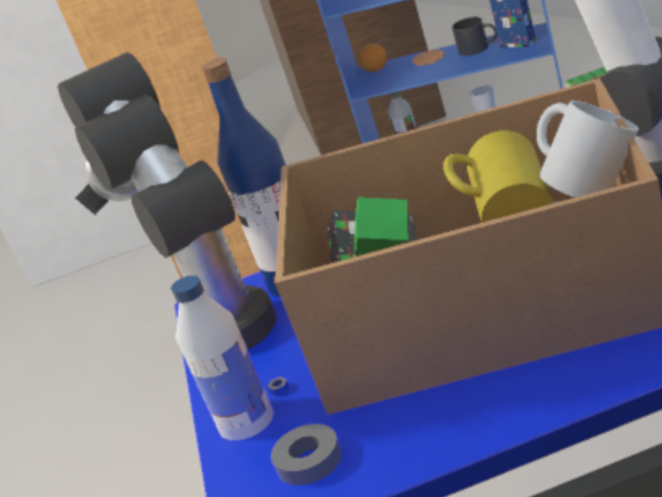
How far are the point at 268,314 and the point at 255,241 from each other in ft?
0.31

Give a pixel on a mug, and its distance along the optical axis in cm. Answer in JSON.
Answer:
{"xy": [502, 176], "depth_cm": 118.0}

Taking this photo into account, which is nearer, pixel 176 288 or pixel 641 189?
pixel 641 189

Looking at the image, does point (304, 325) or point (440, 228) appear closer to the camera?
point (304, 325)

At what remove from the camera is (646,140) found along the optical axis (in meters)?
1.34

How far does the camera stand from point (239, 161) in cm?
132.6

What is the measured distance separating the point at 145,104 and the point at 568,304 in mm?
526

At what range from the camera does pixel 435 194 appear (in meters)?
1.34

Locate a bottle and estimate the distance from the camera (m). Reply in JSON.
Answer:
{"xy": [219, 363], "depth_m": 1.151}

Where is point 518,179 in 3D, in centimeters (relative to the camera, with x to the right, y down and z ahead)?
(19.4, -7.2, 116.8)

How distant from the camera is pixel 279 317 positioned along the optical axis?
1.38 meters

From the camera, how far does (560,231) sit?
108.3 centimetres

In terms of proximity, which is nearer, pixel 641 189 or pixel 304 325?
pixel 641 189

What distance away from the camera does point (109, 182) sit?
1.29 metres

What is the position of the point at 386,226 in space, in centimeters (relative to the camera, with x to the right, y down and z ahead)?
(5.9, -2.3, 118.7)

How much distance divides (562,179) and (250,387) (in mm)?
386

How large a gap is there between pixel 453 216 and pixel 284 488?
16.38 inches

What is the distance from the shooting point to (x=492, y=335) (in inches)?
44.96

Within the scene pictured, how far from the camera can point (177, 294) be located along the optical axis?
113.0 centimetres
